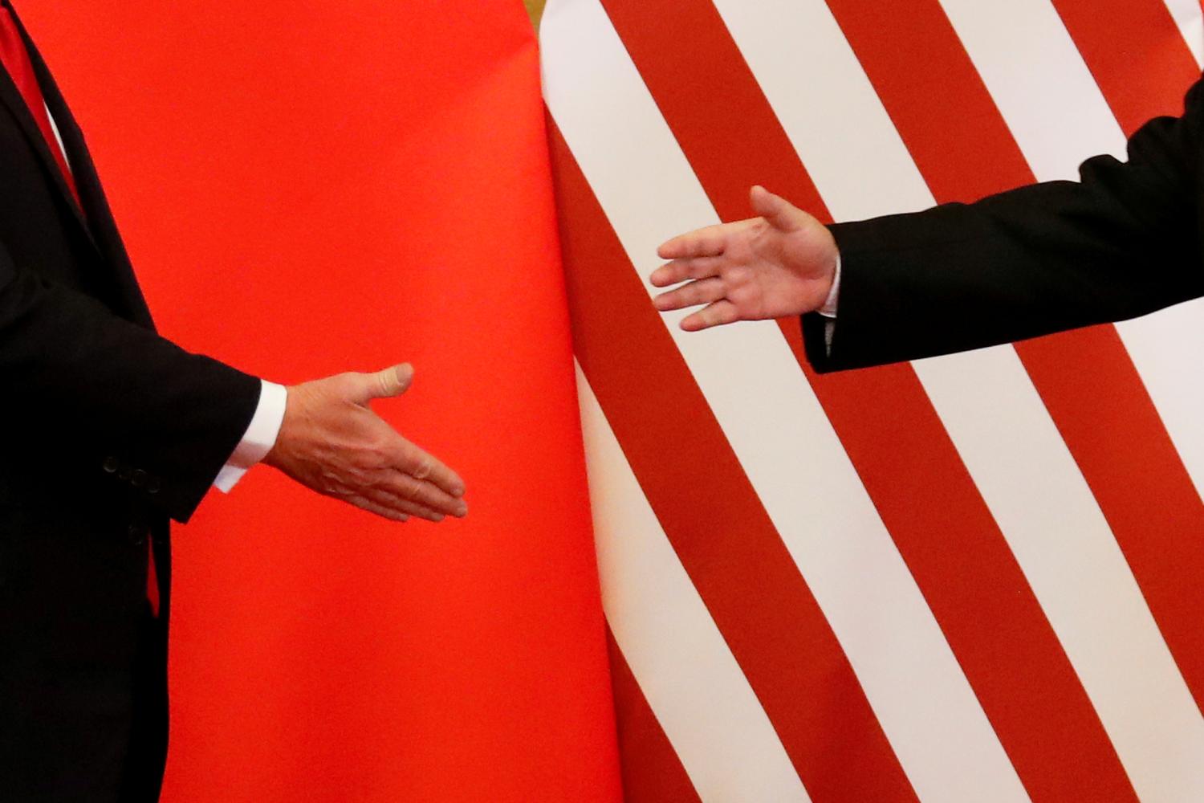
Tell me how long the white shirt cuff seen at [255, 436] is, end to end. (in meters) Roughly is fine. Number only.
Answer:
0.10
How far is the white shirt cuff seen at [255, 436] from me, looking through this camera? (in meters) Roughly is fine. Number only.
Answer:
1.44
